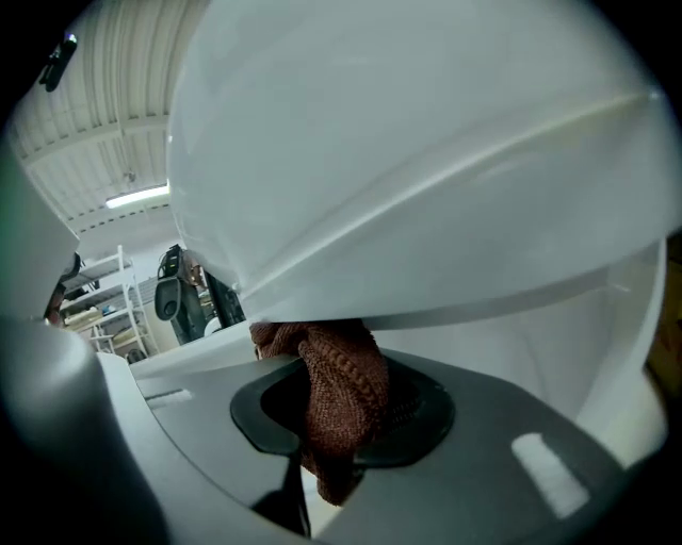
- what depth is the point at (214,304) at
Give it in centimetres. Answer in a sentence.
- Seen from the camera, the point at (214,304) lies at a depth of 58.0 centimeters.
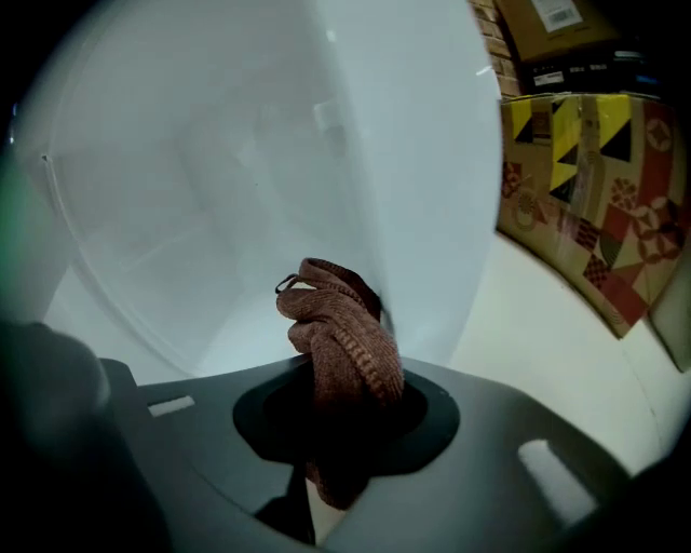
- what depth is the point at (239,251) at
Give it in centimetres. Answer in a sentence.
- Seen from the camera, the point at (239,251) lies at a depth of 21.7 centimeters.
